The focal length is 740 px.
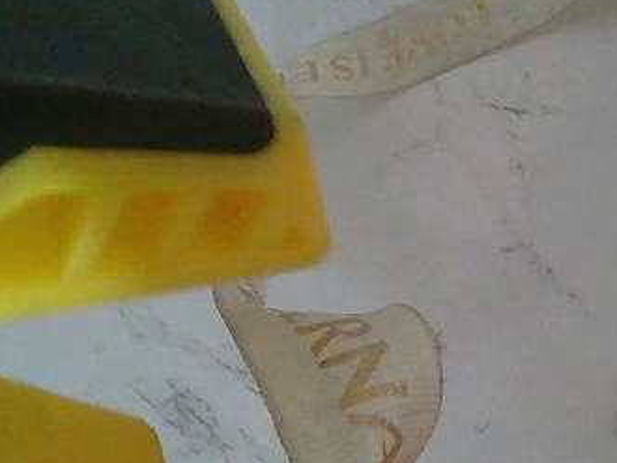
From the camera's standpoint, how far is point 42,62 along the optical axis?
0.051 m

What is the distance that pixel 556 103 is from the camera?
200mm

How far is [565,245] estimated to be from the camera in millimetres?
191

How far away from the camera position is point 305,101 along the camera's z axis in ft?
0.780

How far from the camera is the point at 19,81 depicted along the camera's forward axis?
0.049m

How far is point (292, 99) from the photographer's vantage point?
0.241m

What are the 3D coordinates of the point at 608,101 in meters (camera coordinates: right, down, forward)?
(0.080, -0.035, 0.193)

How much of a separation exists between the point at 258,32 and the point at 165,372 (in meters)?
0.117

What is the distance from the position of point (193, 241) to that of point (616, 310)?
140 mm

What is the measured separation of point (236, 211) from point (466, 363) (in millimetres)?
136

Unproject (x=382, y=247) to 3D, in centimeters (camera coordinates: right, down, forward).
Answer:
(2.2, 0.5, 21.5)

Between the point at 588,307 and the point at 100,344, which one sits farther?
the point at 100,344

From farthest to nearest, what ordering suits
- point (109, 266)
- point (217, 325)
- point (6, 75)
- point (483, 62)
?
point (217, 325), point (483, 62), point (109, 266), point (6, 75)

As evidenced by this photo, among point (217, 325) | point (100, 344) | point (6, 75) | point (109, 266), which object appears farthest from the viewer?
point (100, 344)

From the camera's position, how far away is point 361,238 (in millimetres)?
219

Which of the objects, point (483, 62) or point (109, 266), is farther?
point (483, 62)

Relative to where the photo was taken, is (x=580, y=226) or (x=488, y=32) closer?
(x=580, y=226)

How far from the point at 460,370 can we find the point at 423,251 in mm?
36

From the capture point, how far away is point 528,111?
0.203 metres

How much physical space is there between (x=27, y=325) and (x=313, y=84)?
138 mm

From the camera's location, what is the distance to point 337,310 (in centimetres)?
21.7

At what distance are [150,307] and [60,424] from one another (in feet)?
0.388

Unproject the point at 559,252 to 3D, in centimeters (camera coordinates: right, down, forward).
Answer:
(6.7, 0.6, 19.1)
